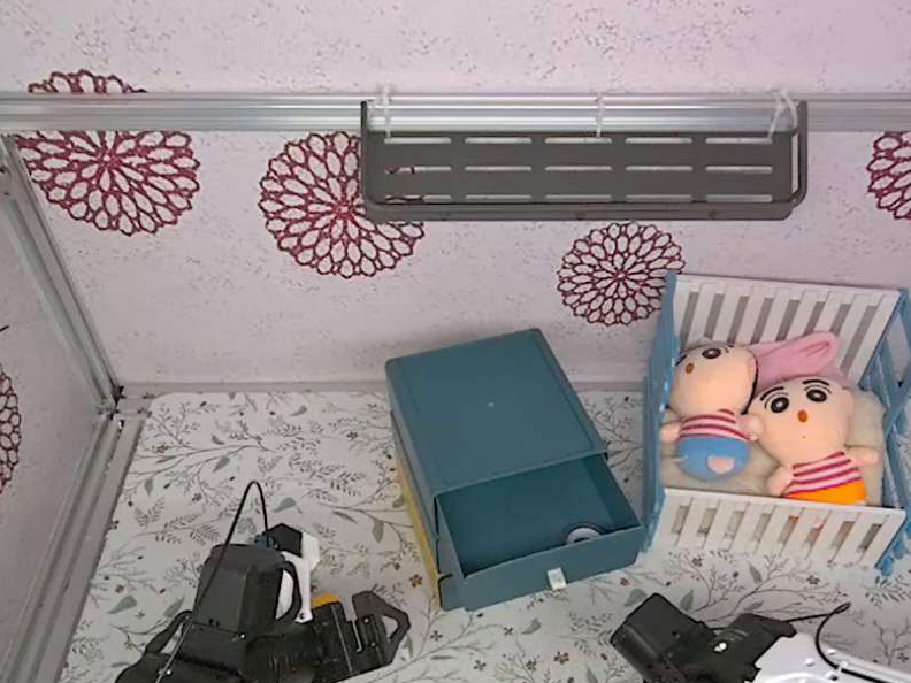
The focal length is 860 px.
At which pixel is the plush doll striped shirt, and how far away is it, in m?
(803, 426), 1.006 m
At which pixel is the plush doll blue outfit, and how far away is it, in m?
(714, 386), 1.048 m
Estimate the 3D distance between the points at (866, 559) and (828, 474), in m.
0.121
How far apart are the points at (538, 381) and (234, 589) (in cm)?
44.1
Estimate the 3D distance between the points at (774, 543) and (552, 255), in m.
0.465
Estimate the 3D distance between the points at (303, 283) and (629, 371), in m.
0.488
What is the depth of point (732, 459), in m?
1.021
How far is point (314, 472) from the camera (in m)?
1.148
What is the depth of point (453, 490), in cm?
84.8
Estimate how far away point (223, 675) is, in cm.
59.9
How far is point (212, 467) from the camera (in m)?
1.155
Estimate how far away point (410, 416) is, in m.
0.907
